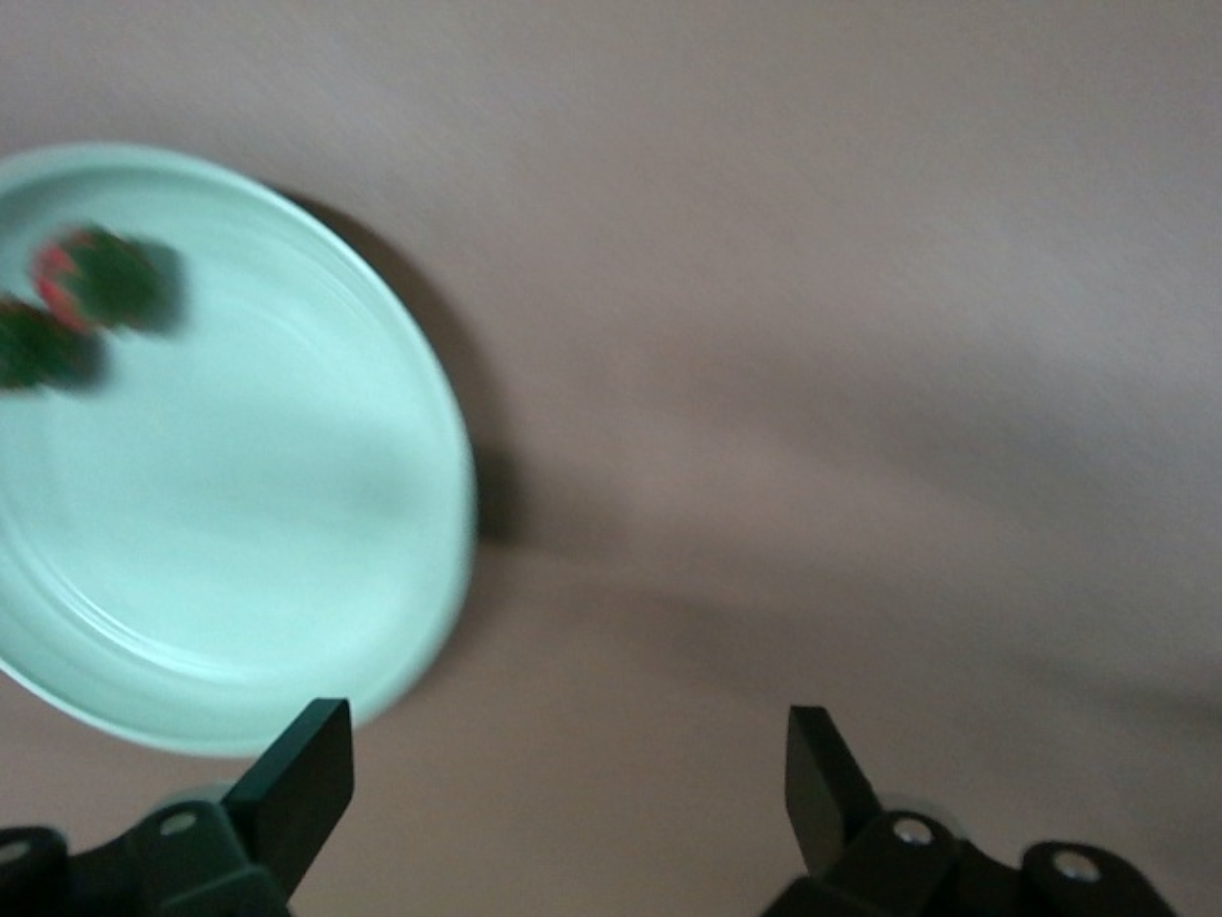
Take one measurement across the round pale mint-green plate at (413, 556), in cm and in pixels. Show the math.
True size ≈ 19.5 cm
Edges: (237, 174), (237, 755)
Size in pixels = 755 - 174 = 581 px
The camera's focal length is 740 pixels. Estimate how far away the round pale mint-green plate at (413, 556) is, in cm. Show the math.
Distance = focal length × true size / size in pixels = 740 × 19.5 / 581 = 24.8 cm
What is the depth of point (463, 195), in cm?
22.9
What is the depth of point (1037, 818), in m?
0.275
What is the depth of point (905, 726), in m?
0.268
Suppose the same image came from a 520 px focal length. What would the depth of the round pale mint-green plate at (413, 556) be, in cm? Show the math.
Distance = focal length × true size / size in pixels = 520 × 19.5 / 581 = 17.5 cm
